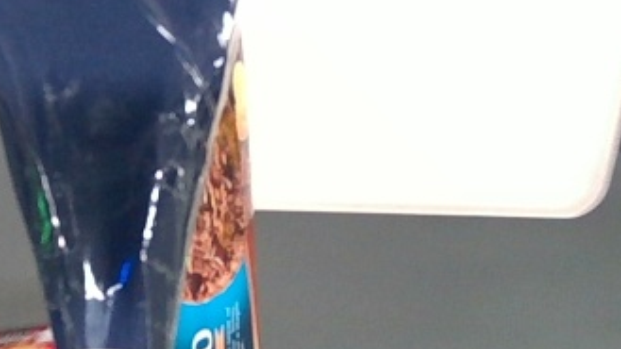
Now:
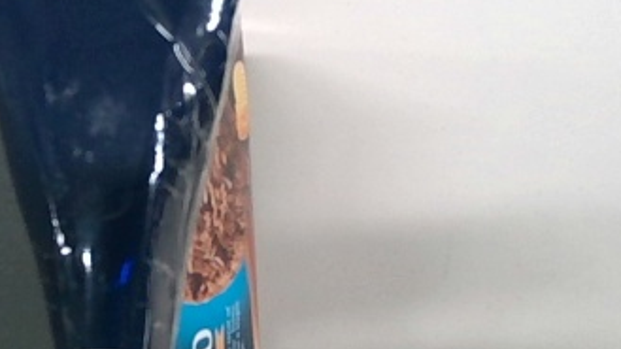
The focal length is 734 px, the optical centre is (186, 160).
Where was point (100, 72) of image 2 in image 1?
moved
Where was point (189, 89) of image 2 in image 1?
moved
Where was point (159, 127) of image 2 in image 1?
moved
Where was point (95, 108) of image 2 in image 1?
moved
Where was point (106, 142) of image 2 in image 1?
moved
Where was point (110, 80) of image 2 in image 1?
moved
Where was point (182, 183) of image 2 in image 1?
moved
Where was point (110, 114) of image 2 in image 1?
moved
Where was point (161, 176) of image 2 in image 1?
moved
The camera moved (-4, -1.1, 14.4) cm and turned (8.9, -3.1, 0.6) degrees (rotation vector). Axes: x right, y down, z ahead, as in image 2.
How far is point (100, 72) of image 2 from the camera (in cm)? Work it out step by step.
Same point in image 1: it moved, so can't triangulate
Depth ≈ 10.5 cm
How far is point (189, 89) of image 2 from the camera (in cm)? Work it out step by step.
Same point in image 1: it moved, so can't triangulate
Depth ≈ 10.6 cm
